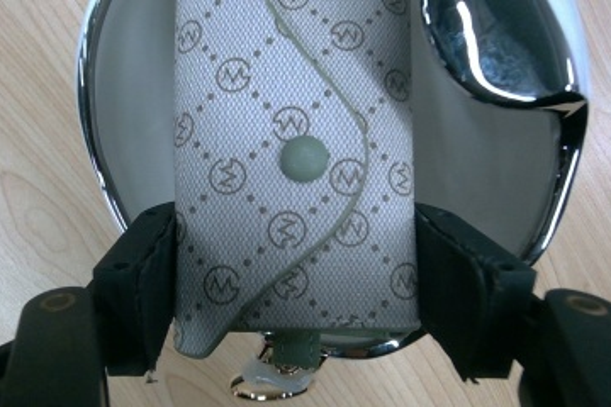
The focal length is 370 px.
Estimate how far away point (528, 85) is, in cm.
7.2
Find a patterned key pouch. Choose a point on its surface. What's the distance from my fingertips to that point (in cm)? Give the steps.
Where the fingertips would meet: pixel (289, 224), depth ≈ 11.2 cm
Patterned key pouch: pixel (292, 170), depth ≈ 8.0 cm
Forward = object depth − fingertip depth = 8.0 − 11.2 = -3.2 cm
Right of the fingertips ≈ -0.2 cm
Down from the fingertips ≈ -1.4 cm
Straight-line distance = √(forward² + right² + down²) = √((-3.2)² + (-0.2)² + (-1.4)²) = 3.5 cm
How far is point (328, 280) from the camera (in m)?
0.081
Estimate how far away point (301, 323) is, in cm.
8.1
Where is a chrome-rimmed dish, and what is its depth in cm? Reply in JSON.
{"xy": [92, 153], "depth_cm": 10.4}
